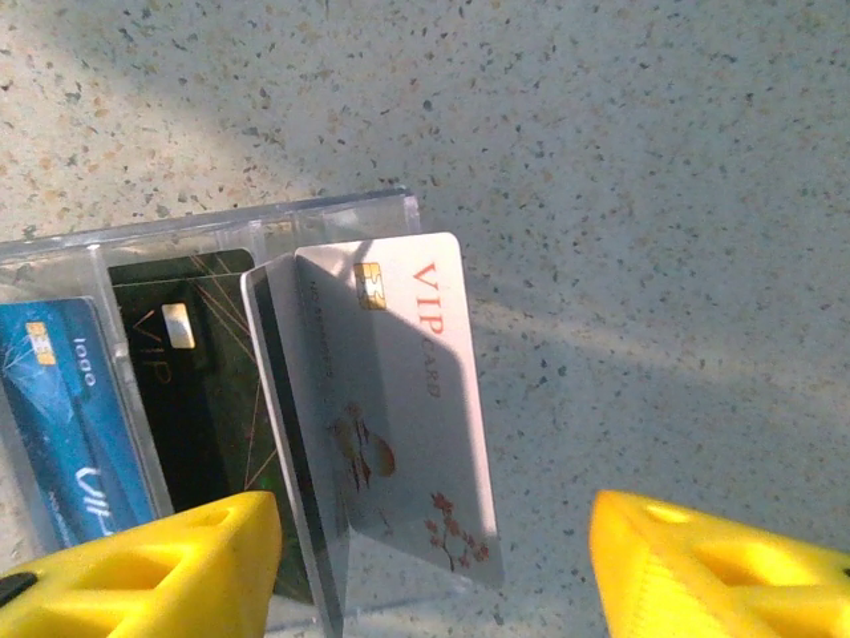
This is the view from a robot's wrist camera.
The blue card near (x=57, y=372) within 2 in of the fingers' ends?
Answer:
No
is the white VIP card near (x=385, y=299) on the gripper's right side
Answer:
No
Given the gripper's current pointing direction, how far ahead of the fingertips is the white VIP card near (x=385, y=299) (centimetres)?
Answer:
Around 4.0 cm
